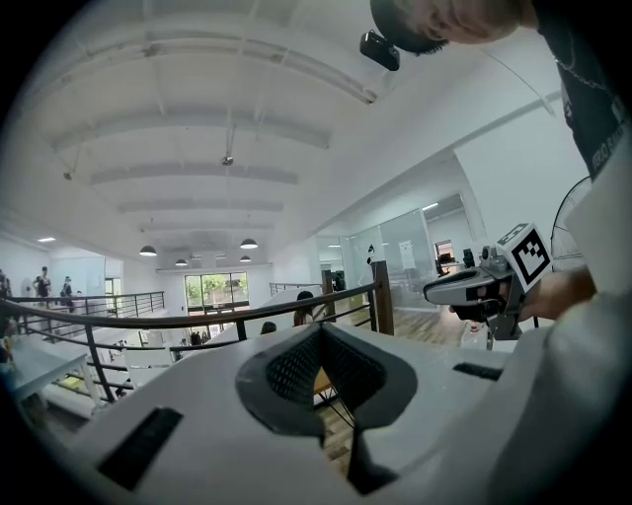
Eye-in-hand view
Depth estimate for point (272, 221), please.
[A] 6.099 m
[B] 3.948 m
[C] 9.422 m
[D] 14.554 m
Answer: A
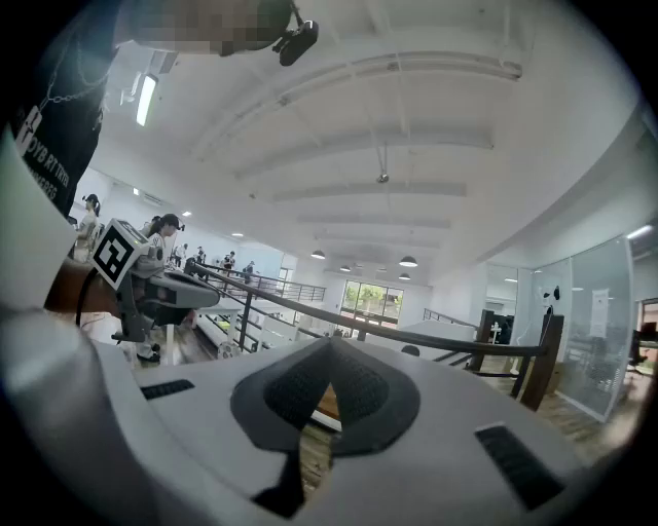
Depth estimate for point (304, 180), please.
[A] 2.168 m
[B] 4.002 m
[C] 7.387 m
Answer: B
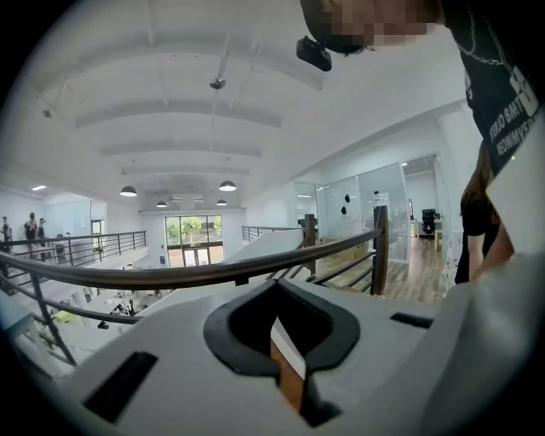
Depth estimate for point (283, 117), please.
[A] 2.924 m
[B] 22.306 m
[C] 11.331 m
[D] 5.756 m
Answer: A
